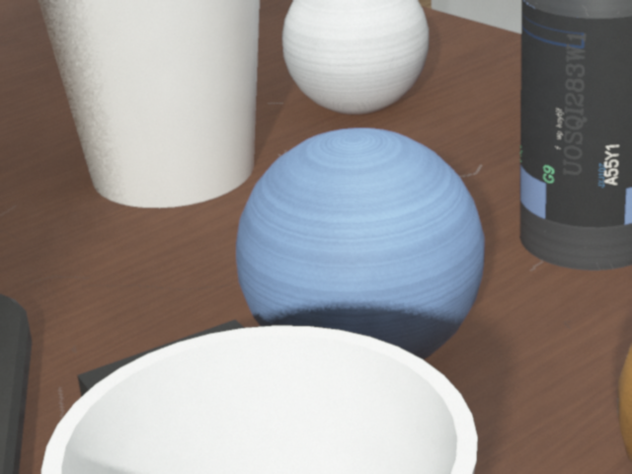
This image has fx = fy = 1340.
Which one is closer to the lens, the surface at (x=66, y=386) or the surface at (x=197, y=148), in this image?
surface at (x=66, y=386)
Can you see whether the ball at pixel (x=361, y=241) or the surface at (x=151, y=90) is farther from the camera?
surface at (x=151, y=90)
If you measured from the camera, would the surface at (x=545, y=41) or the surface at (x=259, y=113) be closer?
surface at (x=545, y=41)
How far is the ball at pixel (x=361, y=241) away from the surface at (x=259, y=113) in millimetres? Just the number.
217
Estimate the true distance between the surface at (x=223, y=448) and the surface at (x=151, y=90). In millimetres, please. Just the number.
214
